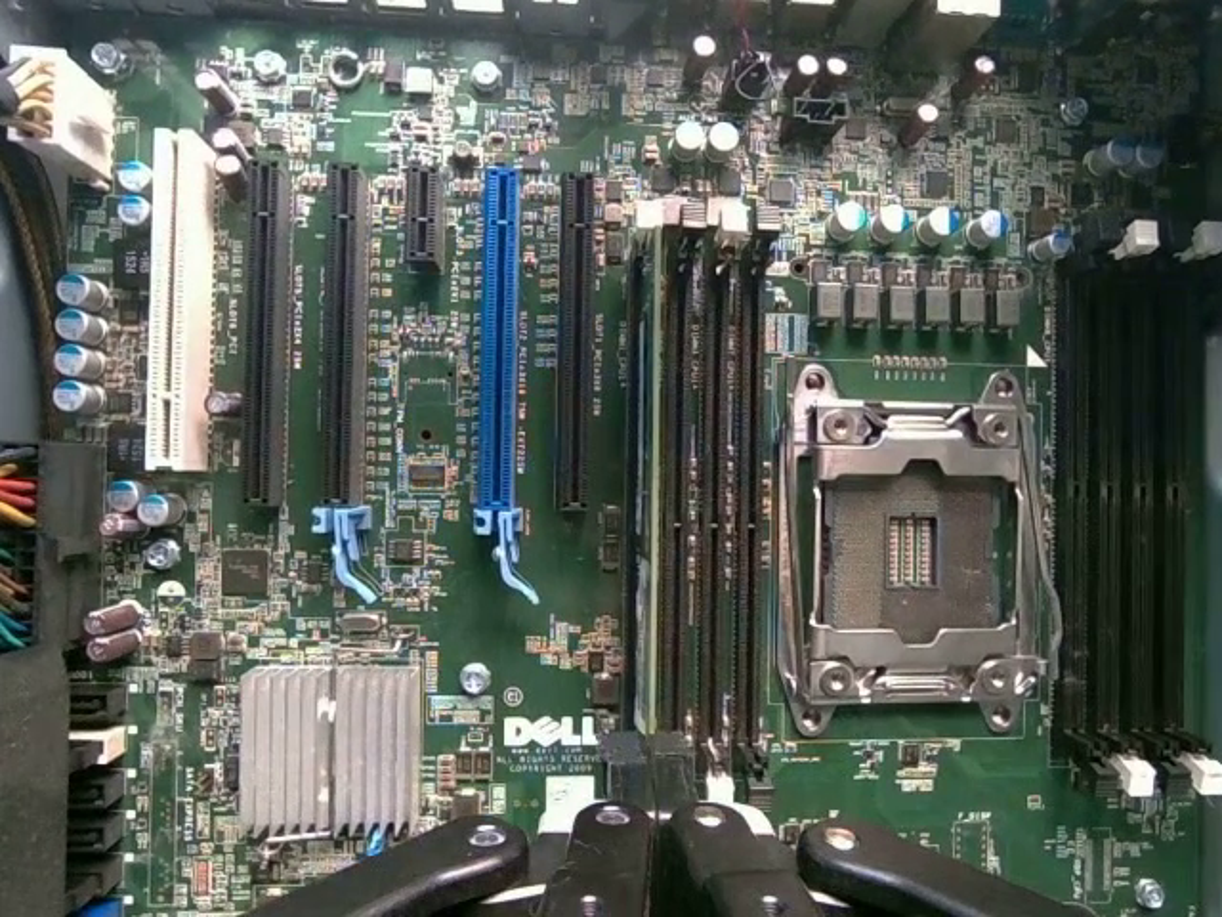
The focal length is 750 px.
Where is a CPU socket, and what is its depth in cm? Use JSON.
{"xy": [905, 511], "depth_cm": 21.2}
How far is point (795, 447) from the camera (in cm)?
21.0
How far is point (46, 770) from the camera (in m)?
0.17
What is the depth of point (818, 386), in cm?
21.3
